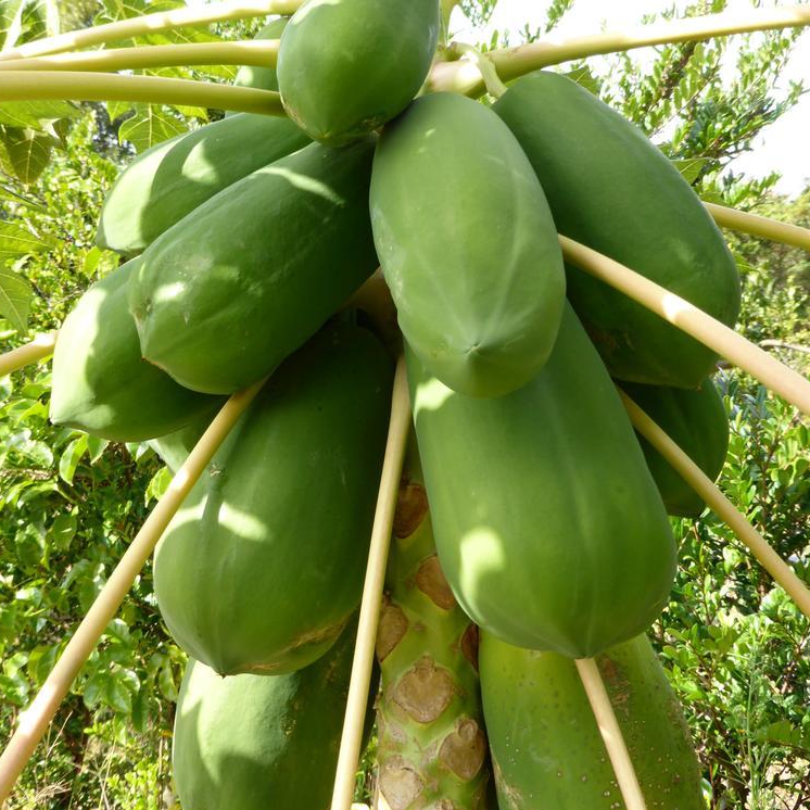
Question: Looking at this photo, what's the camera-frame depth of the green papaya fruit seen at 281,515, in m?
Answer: 0.858

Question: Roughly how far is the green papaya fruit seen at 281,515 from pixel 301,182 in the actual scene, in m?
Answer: 0.207

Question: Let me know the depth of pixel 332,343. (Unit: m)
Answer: 0.935

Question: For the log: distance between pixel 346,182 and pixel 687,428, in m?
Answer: 0.277

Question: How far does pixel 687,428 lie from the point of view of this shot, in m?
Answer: 0.935

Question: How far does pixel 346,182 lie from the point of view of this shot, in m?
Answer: 0.891

